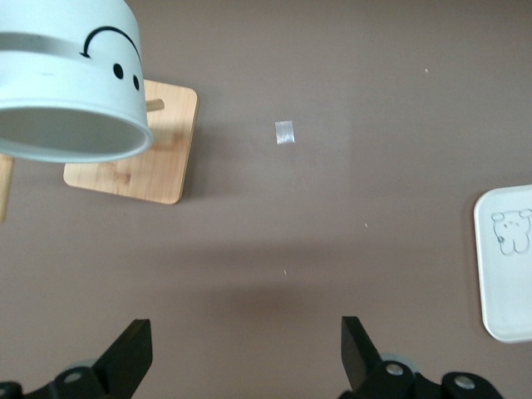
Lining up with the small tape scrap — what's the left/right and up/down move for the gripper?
Right: 3.1 cm, then up: 14.1 cm
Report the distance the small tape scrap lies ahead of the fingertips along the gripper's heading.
~29.9 cm
